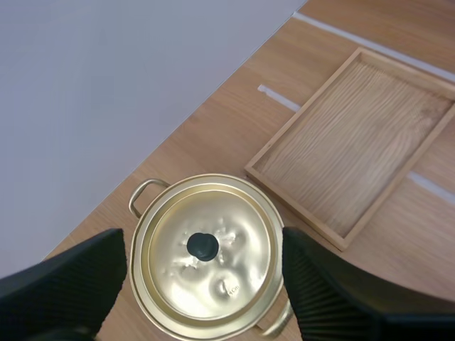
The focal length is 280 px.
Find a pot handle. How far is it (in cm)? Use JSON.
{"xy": [157, 181], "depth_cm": 32.9}
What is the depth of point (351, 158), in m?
0.365
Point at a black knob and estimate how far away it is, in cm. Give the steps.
Position in the image: (202, 246)
Edges: (187, 241), (217, 251)
Apparent size = √((217 − 187)² + (251 − 241)²) = 32 px
True size ≈ 3.3 cm
Distance from the camera = focal length × true size / apparent size = 280 × 3.3 / 32 = 28.9 cm
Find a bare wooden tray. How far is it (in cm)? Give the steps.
Position in the image: (335, 161)
Edges: (311, 97), (405, 174)
Apparent size = √((405 − 311)² + (174 − 97)²) = 122 px
True size ≈ 15.8 cm
Distance from the camera = focal length × true size / apparent size = 280 × 15.8 / 122 = 36.3 cm
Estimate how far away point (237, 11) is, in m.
0.404
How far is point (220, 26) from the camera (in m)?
0.398
